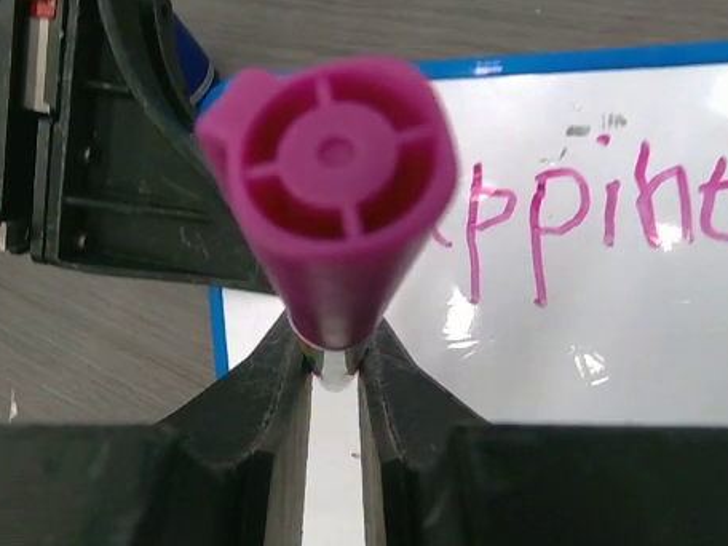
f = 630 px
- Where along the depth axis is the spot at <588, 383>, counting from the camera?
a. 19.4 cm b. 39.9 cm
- a. 19.4 cm
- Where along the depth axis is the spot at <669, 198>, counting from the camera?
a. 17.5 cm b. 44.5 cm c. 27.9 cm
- a. 17.5 cm
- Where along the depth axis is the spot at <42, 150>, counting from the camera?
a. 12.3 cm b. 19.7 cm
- b. 19.7 cm
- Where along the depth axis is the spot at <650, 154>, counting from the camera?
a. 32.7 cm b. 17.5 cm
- b. 17.5 cm
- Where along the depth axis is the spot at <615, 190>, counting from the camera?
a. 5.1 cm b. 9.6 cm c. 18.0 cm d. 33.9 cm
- c. 18.0 cm
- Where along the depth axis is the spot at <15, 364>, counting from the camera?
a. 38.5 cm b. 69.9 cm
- a. 38.5 cm
